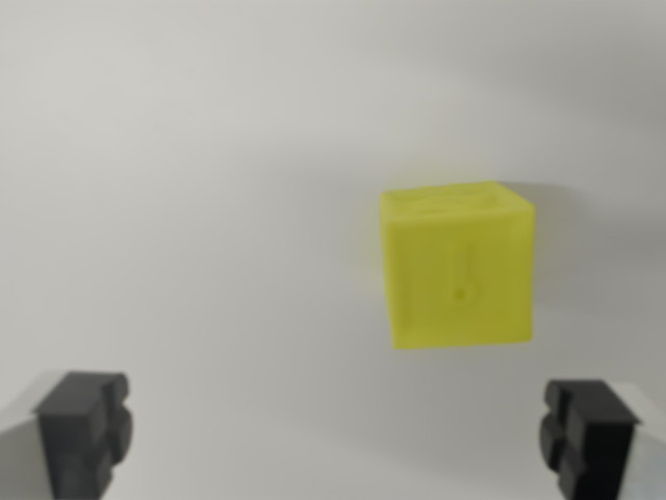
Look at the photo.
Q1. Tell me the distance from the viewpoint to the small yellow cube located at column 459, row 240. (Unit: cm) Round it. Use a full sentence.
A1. The small yellow cube located at column 459, row 240 is at a depth of 20 centimeters.

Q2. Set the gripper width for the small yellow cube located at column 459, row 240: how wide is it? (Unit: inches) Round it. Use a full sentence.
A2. The real-world width of the small yellow cube located at column 459, row 240 is close to 2 inches.

